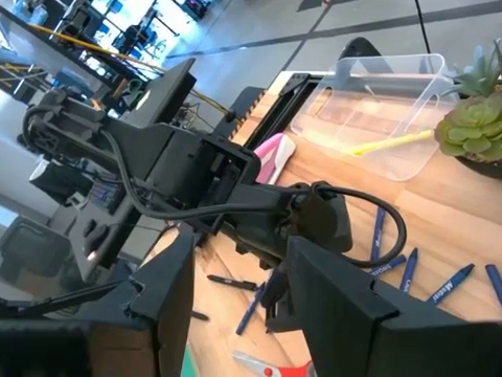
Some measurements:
Starting a slow downward pan at the top of the picture, which would a viewer see before the other: the plant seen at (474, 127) or the scissors?
The plant

If this image were projected onto a see-through screen, is the plant on the right or left for viewers on the projector's side?
Right

Suppose a toss meant for the scissors hit the plant instead. Did it go wide to the right or left of the target, as seen by the camera?
Right

Using a depth slice that isolates whichever of the plant and the scissors is nearer, would the slice contain the scissors?
No

Were the scissors moved across to the gripper's other side, would it appear left of the gripper in the image?
Yes

Of the statements the scissors is nearer or the plant is nearer, regarding closeness to the lens, which one holds?
The plant is nearer

